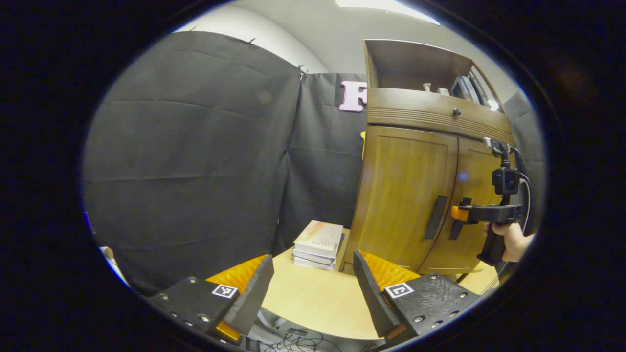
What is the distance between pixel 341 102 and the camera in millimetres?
1214

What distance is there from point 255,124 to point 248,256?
1202 millimetres

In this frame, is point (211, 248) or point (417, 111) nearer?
point (417, 111)

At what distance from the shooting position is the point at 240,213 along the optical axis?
1028 millimetres

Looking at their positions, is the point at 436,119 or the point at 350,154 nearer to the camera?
the point at 436,119

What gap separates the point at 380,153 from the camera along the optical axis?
0.44 meters

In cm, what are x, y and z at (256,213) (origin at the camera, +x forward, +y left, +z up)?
(113.9, 43.2, -30.5)

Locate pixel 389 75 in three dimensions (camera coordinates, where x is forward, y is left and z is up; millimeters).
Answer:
(713, -510, 776)

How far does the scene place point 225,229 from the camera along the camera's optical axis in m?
0.93

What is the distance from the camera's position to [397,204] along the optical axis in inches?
16.90

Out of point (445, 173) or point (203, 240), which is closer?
point (445, 173)

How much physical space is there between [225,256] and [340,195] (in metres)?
1.08

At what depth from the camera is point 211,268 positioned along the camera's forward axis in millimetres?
797

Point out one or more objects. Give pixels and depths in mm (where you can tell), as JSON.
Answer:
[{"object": "pale bench", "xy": [313, 293]}, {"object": "wooden shoe cabinet", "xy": [406, 195], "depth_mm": 414}]

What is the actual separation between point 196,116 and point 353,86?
4.232 ft

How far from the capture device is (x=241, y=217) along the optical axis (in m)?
1.04

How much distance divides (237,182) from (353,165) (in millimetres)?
885

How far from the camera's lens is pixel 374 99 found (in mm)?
420
